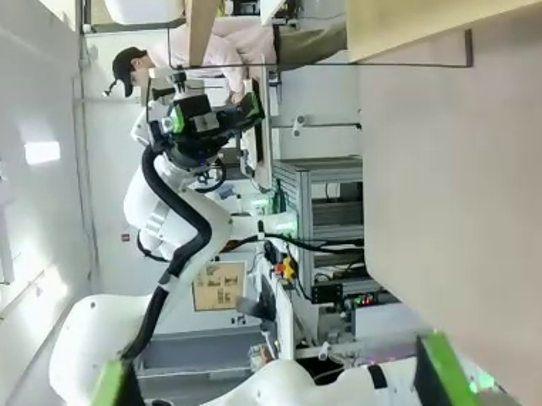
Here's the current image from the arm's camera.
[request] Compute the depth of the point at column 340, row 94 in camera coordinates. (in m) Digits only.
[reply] 3.528
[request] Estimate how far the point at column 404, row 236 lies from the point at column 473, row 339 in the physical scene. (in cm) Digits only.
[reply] 24.9
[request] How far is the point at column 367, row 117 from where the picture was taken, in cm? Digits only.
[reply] 97.2
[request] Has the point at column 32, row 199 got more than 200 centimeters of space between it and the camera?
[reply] yes
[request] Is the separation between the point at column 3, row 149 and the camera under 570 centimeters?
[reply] yes
